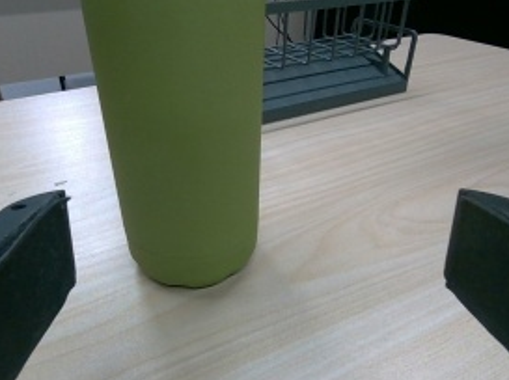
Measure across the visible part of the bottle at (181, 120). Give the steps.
True size ≈ 6.5 cm
Opposite edges: (103, 120), (260, 120)
Size in the image = 260 − 103 = 157 px
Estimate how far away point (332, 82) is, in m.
0.405
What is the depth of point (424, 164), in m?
0.304
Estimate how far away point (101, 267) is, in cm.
21.7
